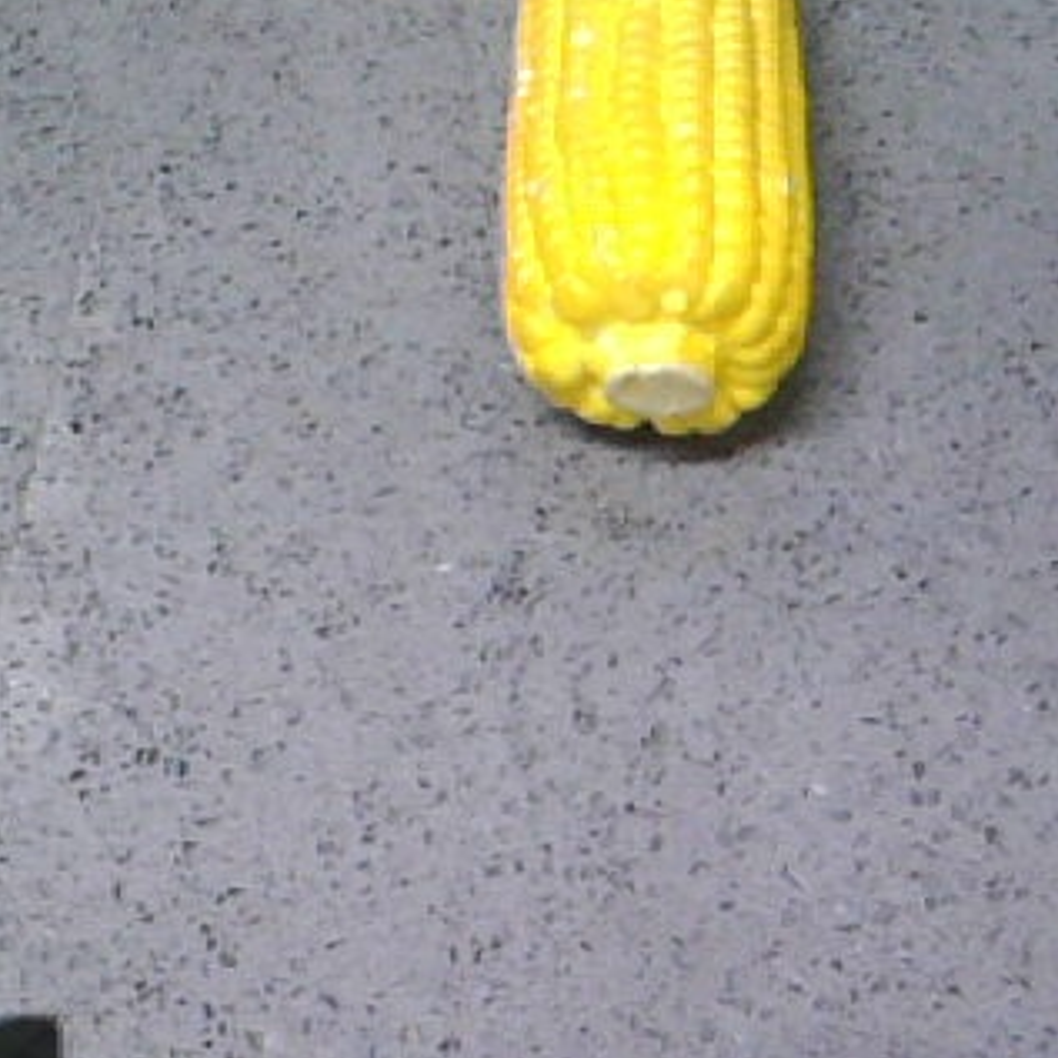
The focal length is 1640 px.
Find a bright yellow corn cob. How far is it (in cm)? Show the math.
Pixel: (659, 151)
Endpoints: (508, 171), (806, 171)
Size in the image = 806 - 508 = 298 px
True size: about 4.9 cm
Distance from the camera = focal length * true size / size in the image = 1640 * 4.9 / 298 = 27.0 cm
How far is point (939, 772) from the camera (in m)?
0.260
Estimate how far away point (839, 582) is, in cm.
27.6
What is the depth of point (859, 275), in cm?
30.8
